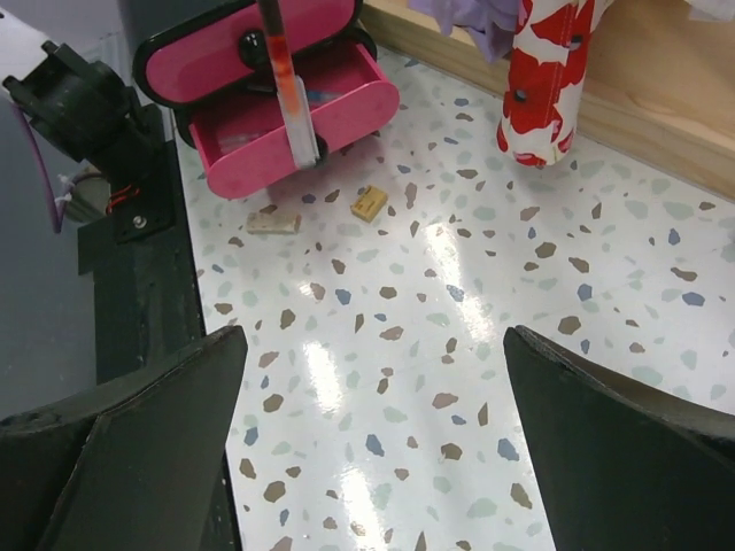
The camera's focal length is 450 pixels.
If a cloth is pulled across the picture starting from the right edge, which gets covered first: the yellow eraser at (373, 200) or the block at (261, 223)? The yellow eraser
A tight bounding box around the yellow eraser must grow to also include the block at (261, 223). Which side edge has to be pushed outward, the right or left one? Left
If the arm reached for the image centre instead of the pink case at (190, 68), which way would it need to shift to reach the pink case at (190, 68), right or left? Left
